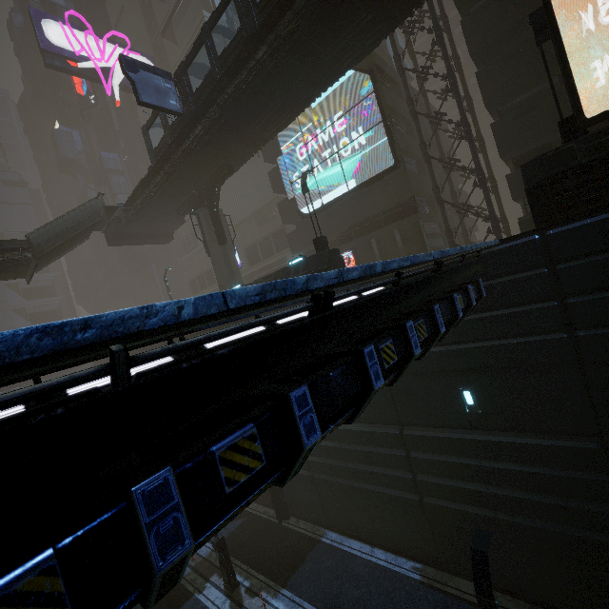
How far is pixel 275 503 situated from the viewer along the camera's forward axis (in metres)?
17.8

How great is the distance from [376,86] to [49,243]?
25658 mm

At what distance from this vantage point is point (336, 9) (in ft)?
41.1

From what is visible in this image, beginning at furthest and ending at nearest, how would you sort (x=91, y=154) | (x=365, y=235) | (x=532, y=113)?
(x=91, y=154) > (x=365, y=235) > (x=532, y=113)

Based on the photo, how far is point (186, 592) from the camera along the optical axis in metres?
15.0

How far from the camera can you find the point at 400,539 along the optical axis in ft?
44.4

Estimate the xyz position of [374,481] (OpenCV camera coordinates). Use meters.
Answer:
(3.12, 7.91, 13.57)

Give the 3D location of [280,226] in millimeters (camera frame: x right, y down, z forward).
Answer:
(-2757, -8811, 34594)

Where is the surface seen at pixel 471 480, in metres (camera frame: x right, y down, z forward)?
(5.90, 6.20, 10.76)

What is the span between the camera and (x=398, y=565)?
13.1 meters

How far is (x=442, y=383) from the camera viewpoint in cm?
1100

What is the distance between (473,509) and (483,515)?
35 centimetres

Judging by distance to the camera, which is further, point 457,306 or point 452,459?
point 452,459

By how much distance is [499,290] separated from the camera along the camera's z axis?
9.13 meters

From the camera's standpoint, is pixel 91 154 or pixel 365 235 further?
pixel 91 154

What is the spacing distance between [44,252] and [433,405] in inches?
1057

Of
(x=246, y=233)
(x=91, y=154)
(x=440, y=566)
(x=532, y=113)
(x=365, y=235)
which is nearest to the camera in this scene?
(x=440, y=566)

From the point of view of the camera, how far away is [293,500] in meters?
18.0

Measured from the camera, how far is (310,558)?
14812 mm

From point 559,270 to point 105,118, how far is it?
240 ft

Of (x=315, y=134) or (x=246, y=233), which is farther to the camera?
(x=246, y=233)

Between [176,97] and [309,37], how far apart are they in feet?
28.4

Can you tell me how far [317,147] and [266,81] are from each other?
9.43 meters
